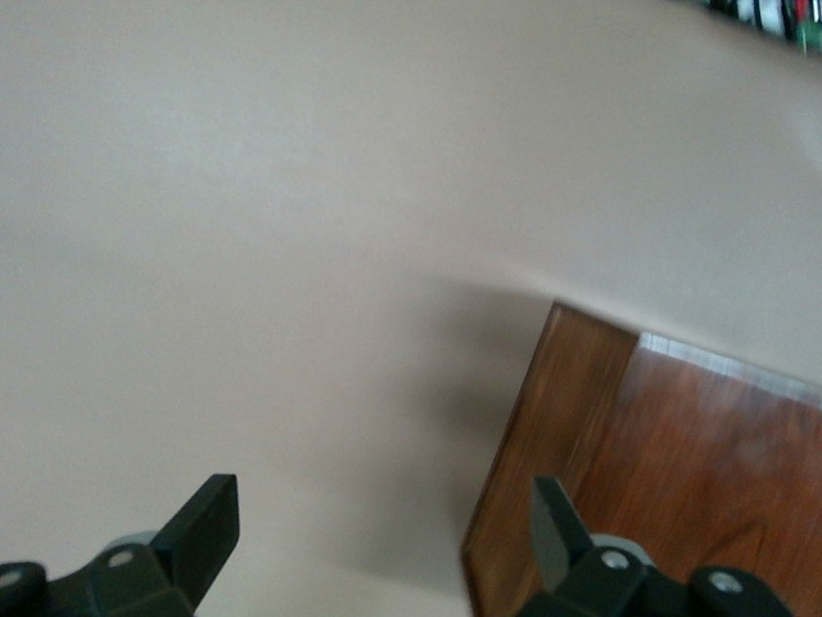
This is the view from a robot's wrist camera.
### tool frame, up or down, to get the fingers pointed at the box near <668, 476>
Down

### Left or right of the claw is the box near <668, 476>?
Right

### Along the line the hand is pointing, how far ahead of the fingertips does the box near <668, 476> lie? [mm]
229 mm

